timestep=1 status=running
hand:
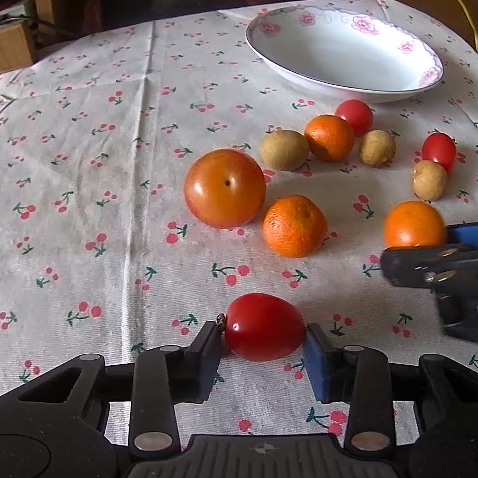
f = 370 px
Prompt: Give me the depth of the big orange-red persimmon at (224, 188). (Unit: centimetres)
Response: 17.5

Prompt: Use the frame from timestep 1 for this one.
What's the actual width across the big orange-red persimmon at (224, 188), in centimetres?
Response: 4.1

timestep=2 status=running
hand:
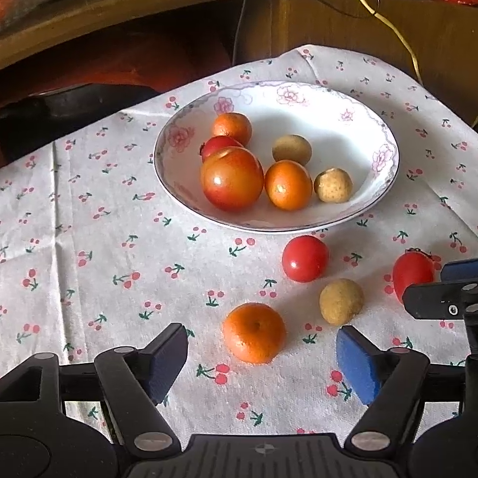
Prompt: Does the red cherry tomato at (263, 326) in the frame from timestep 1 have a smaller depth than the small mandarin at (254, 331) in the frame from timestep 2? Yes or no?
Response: Yes.

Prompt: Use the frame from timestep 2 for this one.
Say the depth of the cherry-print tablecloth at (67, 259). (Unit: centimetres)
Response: 23.5

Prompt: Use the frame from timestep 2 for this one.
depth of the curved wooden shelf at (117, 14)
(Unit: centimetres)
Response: 25.8

